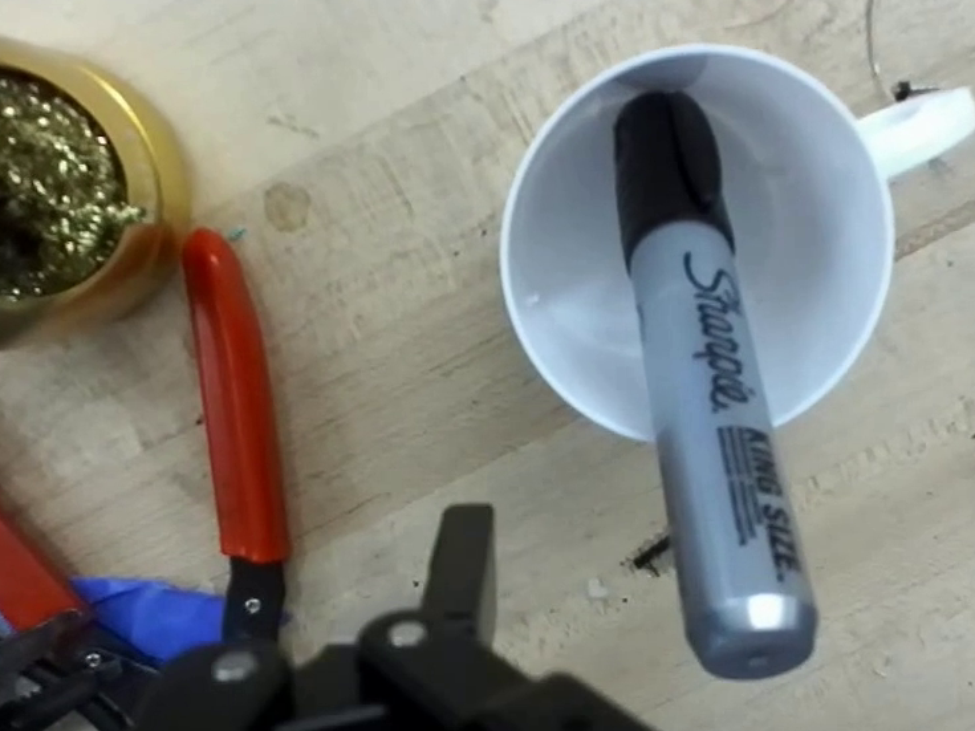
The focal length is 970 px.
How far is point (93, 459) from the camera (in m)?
0.265
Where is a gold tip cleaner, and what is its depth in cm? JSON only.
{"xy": [3, 179], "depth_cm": 19.5}
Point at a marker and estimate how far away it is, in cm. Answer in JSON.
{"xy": [703, 361], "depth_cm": 17.3}
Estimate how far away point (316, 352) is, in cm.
26.1
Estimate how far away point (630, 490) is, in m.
0.277
